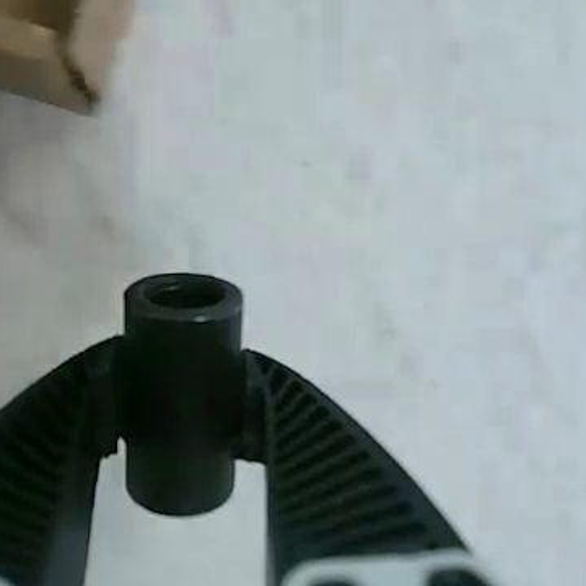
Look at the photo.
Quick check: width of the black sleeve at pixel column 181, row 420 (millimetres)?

20 millimetres

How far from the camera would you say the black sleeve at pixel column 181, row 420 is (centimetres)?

11.4 centimetres

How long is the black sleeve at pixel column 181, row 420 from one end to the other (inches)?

1.6 inches

